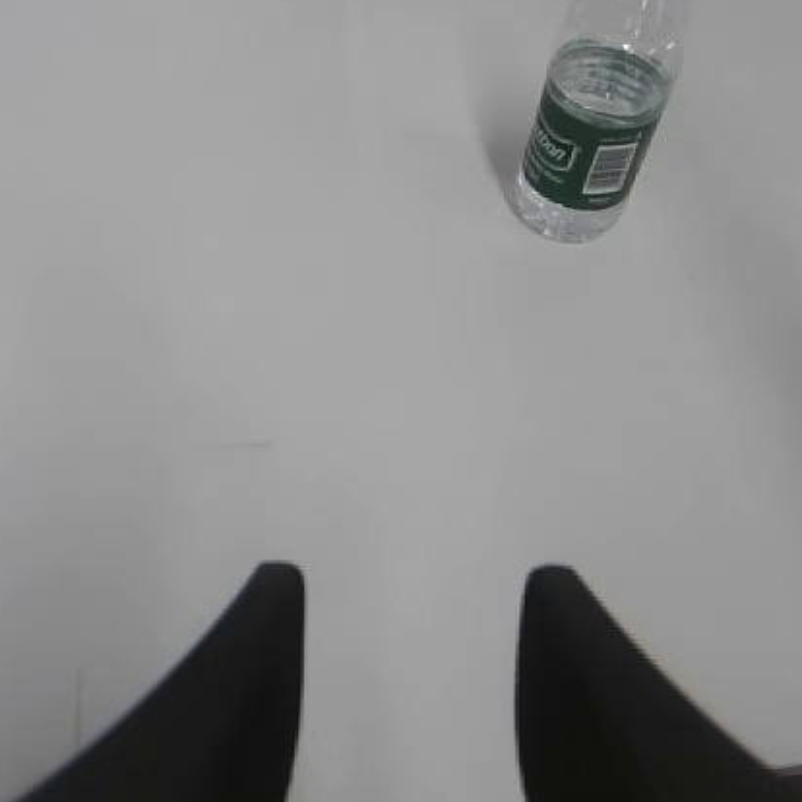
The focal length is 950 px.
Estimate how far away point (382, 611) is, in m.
0.356
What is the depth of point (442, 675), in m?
0.343
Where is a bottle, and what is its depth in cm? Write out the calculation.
Position in the image: (613, 68)
Opposite edges: (552, 56), (667, 97)
Size in pixels = sqrt((667 - 552)^2 + (97 - 56)^2) = 122 px
Physical size: about 5.6 cm
Distance = focal length * physical size / size in pixels = 950 * 5.6 / 122 = 43.6 cm
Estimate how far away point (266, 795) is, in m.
0.093
